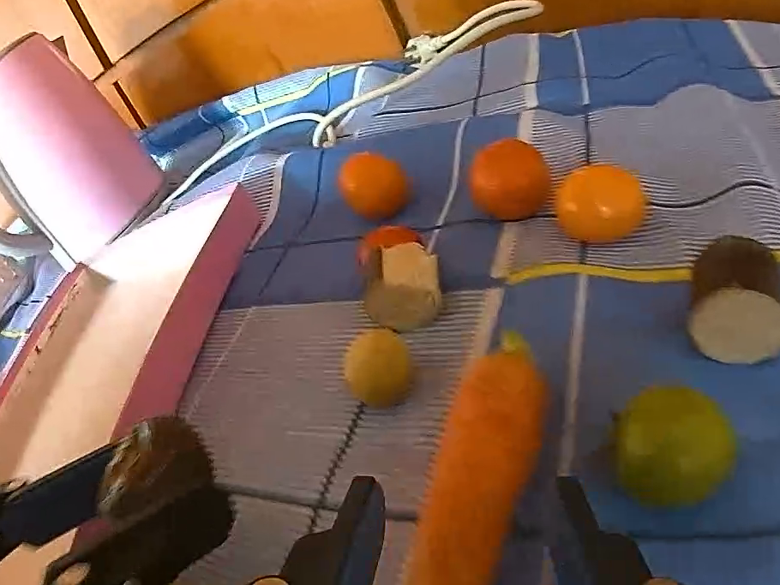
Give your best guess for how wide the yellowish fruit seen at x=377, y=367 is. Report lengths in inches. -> Close to 1.0 in.
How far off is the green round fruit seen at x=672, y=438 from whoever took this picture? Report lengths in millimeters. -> Roughly 122 mm from the viewpoint.
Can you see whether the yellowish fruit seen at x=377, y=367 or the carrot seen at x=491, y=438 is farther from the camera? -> That would be the yellowish fruit.
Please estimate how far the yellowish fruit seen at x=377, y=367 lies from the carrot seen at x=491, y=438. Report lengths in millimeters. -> I'd say 59 mm.
